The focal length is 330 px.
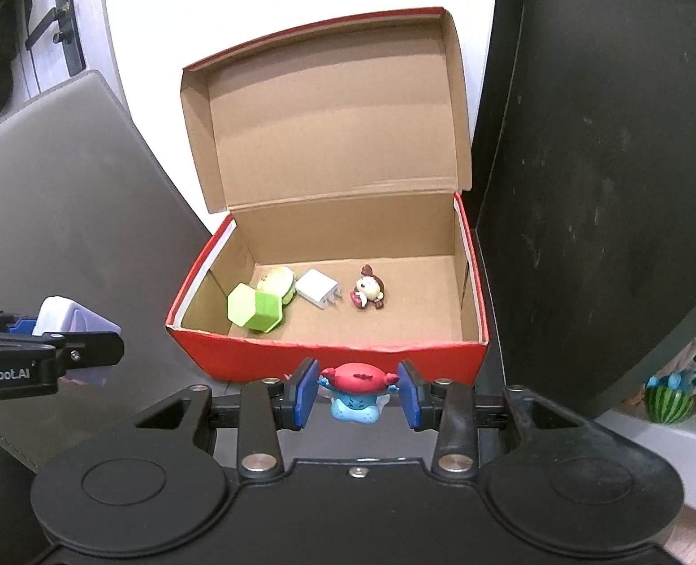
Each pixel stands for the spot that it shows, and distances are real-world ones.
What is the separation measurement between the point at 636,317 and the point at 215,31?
0.493m

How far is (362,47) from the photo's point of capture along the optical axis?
30.2 cm

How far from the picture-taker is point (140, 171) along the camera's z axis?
1.135 feet

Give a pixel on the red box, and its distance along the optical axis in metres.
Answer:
[340, 351], 0.257 metres

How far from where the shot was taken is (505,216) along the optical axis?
0.350 metres

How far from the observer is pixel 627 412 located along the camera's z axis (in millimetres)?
175

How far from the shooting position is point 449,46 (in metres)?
0.278

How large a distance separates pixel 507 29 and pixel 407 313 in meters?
0.354

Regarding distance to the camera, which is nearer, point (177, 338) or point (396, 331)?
point (177, 338)

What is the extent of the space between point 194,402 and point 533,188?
1.031ft

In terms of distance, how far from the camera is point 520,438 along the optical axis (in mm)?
64

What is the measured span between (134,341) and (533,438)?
1.226 feet

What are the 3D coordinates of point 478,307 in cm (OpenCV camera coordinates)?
(10.8, 2.1, 26.9)

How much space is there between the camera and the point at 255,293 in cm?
37.1

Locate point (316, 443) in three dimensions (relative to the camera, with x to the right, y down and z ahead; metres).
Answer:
(-0.031, 0.152, 0.298)

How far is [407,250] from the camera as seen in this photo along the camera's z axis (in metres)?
0.442

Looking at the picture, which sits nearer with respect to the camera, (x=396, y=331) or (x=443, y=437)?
(x=443, y=437)

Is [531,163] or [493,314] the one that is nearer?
[531,163]
